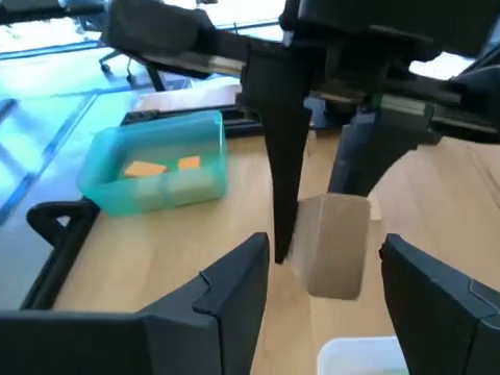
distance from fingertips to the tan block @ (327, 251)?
5 millimeters.
